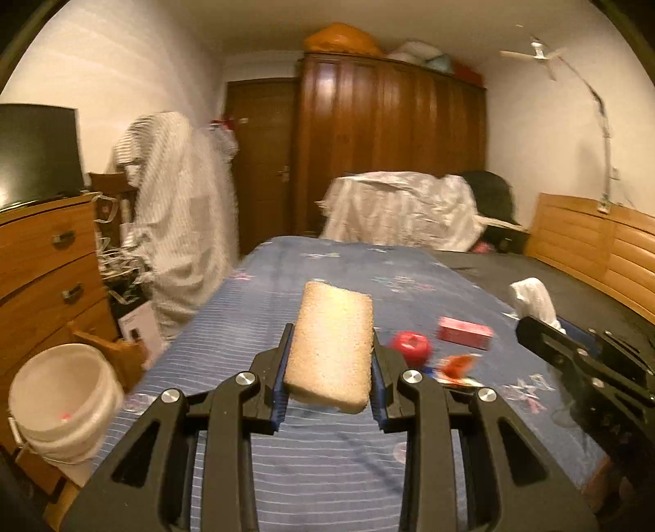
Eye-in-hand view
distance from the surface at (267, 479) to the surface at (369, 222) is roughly 1.599 m
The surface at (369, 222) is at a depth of 1.656 m.
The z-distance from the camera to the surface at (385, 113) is 1.904 m.
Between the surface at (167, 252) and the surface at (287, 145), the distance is 1.834 m.
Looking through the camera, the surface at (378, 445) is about 0.250 m away.
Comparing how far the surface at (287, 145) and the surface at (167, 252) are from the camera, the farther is the surface at (287, 145).
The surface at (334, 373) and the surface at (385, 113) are 2.379 m apart.
